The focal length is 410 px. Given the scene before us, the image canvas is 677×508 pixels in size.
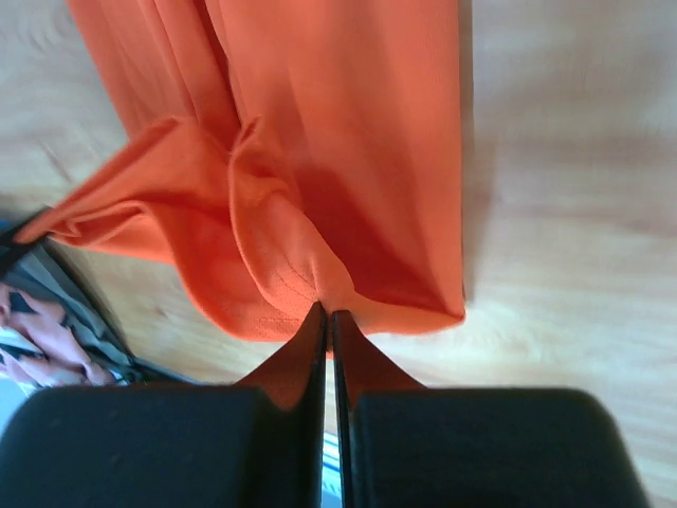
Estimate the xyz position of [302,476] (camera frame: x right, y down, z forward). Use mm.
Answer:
(-5, 33, 61)

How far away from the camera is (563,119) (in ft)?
0.48

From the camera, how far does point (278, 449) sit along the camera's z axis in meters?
0.04

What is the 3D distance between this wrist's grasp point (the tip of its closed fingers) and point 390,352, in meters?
0.14

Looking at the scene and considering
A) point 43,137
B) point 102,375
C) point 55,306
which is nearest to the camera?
point 43,137

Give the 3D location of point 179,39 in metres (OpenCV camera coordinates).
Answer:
(-0.076, -0.105, 0.200)

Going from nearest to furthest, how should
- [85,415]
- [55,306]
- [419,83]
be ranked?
[85,415] → [419,83] → [55,306]

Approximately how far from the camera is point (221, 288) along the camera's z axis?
183mm

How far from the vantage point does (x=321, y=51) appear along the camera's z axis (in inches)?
6.74

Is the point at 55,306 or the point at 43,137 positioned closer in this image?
the point at 43,137

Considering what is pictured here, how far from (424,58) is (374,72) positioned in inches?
0.85

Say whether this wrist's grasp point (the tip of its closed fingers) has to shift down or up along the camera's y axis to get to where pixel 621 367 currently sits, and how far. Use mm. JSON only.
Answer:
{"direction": "down", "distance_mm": 35}

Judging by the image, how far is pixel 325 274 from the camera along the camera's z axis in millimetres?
137

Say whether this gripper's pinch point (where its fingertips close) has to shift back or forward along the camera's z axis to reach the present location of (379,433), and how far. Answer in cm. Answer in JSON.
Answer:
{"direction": "back", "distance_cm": 11.8}

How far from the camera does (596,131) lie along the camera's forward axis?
144 mm

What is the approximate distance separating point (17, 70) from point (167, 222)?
0.24m

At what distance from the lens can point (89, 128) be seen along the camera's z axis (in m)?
0.30

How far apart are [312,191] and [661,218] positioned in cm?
14.8

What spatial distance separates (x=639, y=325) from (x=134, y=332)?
51.9 cm

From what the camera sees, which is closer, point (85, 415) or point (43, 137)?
point (85, 415)

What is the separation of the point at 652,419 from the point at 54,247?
57.3cm

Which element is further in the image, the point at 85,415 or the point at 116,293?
the point at 116,293

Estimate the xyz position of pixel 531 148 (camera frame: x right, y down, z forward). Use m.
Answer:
(0.077, -0.040, 0.158)

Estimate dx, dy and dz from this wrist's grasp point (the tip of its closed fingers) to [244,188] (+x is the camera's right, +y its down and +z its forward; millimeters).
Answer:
(-35, -46, 16)

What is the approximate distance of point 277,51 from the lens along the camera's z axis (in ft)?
0.59

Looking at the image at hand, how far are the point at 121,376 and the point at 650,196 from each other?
25.29 inches

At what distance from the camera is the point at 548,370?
0.22 metres
